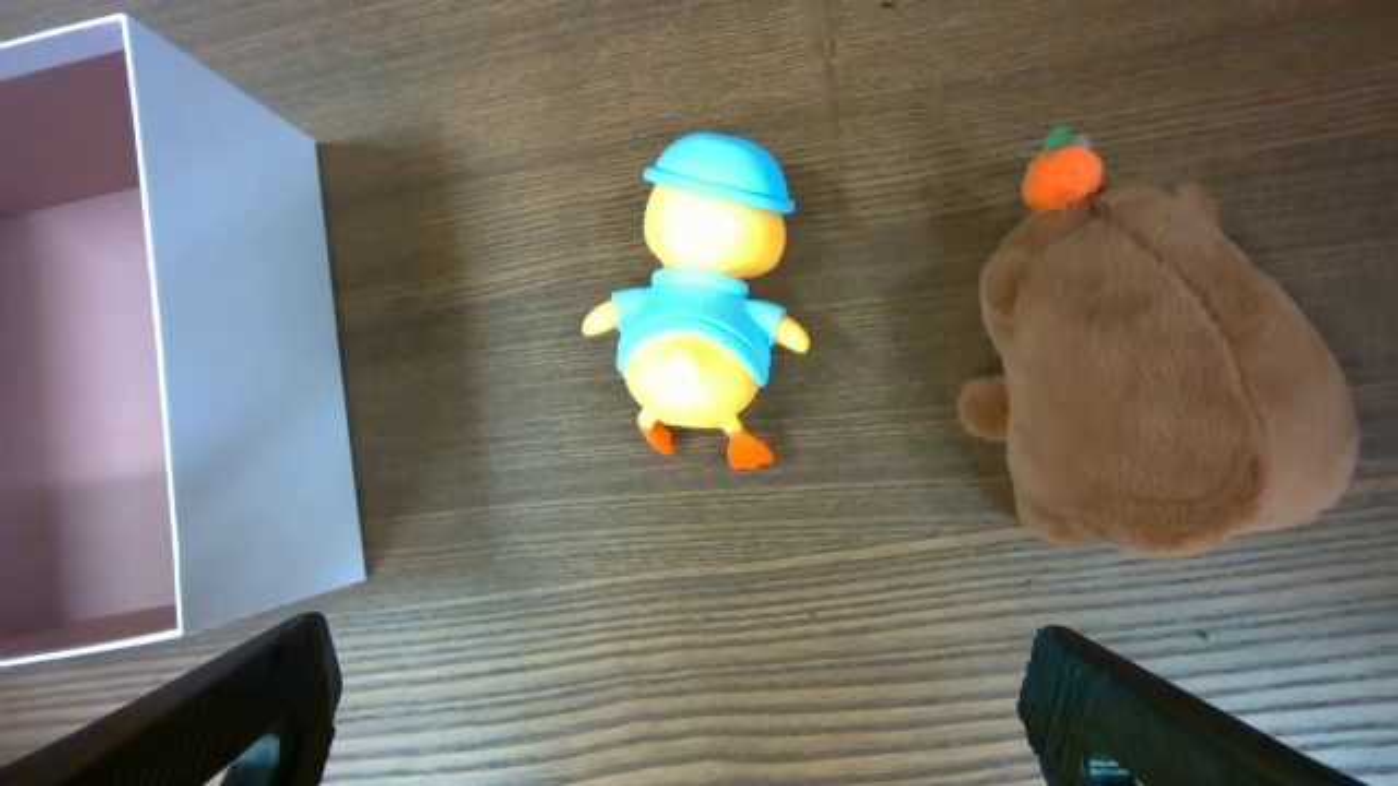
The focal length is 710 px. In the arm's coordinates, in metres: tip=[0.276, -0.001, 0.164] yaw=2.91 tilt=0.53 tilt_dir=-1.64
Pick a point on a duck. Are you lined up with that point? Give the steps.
Duck: pixel (702, 335)
Where the gripper would land: (737, 525)
Gap right in the image ~ -0.010 m
Gap up in the image ~ 0.065 m
Image right, in the arm's axes = (cos(yaw), sin(yaw)) = (cos(2.91), sin(2.91)) = (-0.973, 0.230)
Image up, in the arm's axes = (-sin(yaw), cos(yaw)) = (-0.230, -0.973)
Move = gap right * image right + gap up * image up = -0.010 * (-0.973, 0.230) + 0.065 * (-0.230, -0.973) = (-0.005, -0.066) m
Goal = tip + move = (0.276, -0.001) + (-0.005, -0.066) = (0.271, -0.067) m
Distance to move = sqrt((-0.005)**2 + (-0.066)**2) = 0.066 m
Lined up (within 0.02 m)? 0.066 >= 0.02, so no
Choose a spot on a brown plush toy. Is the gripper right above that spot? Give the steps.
Brown plush toy: pixel (1167, 407)
Where the gripper would land: (737, 525)
Gap right in the image ~ 0.112 m
Gap up in the image ~ 0.040 m
Image right, in the arm's axes = (cos(yaw), sin(yaw)) = (cos(2.91), sin(2.91)) = (-0.973, 0.230)
Image up, in the arm's axes = (-sin(yaw), cos(yaw)) = (-0.230, -0.973)
Move = gap right * image right + gap up * image up = 0.112 * (-0.973, 0.230) + 0.040 * (-0.230, -0.973) = (-0.118, -0.013) m
Goal = tip + move = (0.276, -0.001) + (-0.118, -0.013) = (0.158, -0.014) m
Distance to move = sqrt((-0.118)**2 + (-0.013)**2) = 0.119 m
Lined up (within 0.02 m)? 0.119 >= 0.02, so no
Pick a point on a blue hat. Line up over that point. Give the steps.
Blue hat: pixel (715, 164)
Where the gripper would land: (737, 525)
Gap right in the image ~ -0.007 m
Gap up in the image ~ 0.124 m
Image right, in the arm's axes = (cos(yaw), sin(yaw)) = (cos(2.91), sin(2.91)) = (-0.973, 0.230)
Image up, in the arm's axes = (-sin(yaw), cos(yaw)) = (-0.230, -0.973)
Move = gap right * image right + gap up * image up = -0.007 * (-0.973, 0.230) + 0.124 * (-0.230, -0.973) = (-0.022, -0.122) m
Goal = tip + move = (0.276, -0.001) + (-0.022, -0.122) = (0.254, -0.123) m
Distance to move = sqrt((-0.022)**2 + (-0.122)**2) = 0.124 m
Lined up before the move (within 0.02 m)? 0.124 >= 0.02, so no
